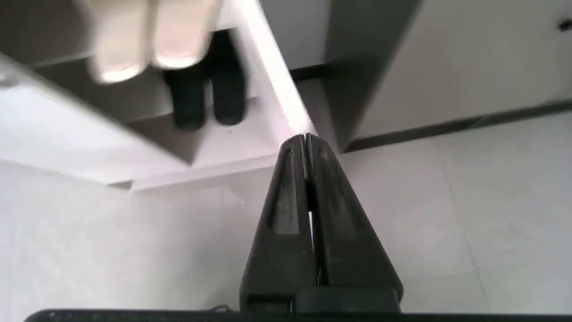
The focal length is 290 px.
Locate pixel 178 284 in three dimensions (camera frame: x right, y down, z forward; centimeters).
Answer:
(-37.6, 44.6, 102.9)

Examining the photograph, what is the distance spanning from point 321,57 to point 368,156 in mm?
382

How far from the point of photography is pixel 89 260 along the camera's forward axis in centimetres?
107.9

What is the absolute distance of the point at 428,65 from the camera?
1.568 feet

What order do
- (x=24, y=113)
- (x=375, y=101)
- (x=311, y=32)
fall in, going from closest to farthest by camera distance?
(x=24, y=113)
(x=375, y=101)
(x=311, y=32)

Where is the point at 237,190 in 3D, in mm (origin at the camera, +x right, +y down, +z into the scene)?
(-171, 115, 1062)

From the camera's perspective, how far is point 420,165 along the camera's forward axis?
102.7 cm

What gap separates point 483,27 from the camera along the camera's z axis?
41.1cm

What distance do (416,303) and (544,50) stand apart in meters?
0.79

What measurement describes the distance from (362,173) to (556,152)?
66.6cm

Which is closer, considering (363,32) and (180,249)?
(363,32)

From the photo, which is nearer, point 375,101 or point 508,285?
point 375,101

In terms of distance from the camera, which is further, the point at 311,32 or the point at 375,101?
the point at 311,32

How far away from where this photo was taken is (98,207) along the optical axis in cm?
112.1

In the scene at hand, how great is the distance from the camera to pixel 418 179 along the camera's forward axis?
1.02 m

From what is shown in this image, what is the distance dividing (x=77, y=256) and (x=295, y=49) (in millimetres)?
1094

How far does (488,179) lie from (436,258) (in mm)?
332

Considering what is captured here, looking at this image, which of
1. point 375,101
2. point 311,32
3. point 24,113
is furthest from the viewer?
point 311,32

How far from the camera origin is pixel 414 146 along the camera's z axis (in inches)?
40.86

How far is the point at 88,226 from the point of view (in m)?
1.11

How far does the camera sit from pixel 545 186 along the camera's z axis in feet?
3.20

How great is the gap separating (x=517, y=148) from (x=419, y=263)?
0.53 metres

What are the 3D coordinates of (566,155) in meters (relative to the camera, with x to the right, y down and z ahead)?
(0.967, -0.014, 0.989)
